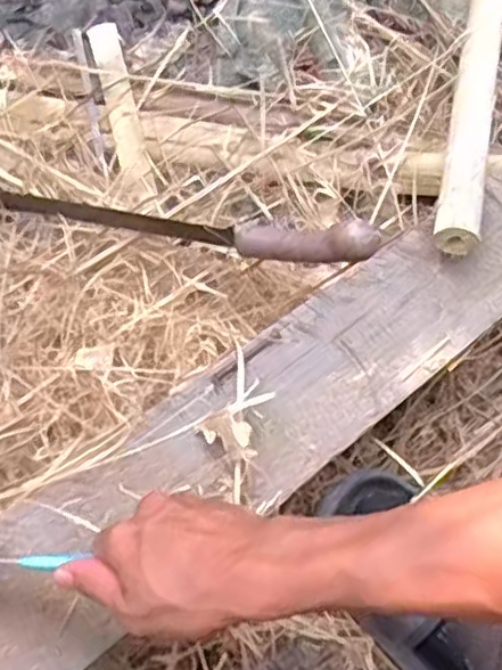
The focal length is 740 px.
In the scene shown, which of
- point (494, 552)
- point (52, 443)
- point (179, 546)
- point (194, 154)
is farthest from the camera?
point (194, 154)

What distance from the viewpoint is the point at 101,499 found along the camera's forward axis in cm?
53.5

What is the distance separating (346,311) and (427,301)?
6.7cm

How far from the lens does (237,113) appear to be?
0.77 metres

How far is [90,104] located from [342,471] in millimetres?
460

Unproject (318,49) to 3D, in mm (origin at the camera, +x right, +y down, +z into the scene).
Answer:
(74, -320, 794)

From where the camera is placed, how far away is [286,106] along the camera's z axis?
76.7 cm

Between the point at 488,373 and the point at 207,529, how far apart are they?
354 millimetres

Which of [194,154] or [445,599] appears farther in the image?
[194,154]

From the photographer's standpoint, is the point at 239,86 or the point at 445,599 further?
the point at 239,86

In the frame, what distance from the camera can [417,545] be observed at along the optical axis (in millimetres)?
354

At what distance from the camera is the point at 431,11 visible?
32.17 inches

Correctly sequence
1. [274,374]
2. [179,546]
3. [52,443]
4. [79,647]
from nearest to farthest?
[179,546] < [79,647] < [274,374] < [52,443]

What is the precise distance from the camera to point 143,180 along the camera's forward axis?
0.74 metres

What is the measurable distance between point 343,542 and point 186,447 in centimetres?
19.5

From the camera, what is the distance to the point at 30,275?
28.30 inches

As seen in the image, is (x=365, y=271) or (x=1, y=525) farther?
(x=365, y=271)

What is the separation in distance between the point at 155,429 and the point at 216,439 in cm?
4.4

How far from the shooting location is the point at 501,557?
0.33 m

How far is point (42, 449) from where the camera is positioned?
2.082 ft

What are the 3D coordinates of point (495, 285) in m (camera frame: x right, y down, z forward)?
(0.203, -0.040, 0.597)

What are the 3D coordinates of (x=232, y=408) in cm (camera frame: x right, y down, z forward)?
(-1.1, 5.0, 53.3)

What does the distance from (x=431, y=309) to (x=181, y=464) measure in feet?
0.73
